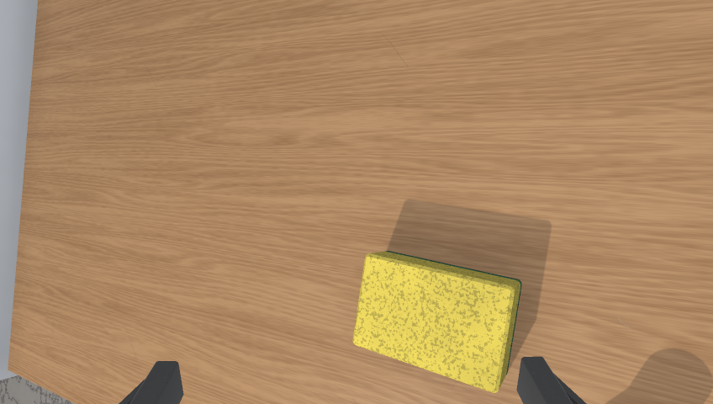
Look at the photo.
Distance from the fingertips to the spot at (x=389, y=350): 0.189 m.
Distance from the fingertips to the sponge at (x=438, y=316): 0.175 m.
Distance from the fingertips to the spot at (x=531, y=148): 0.229 m.
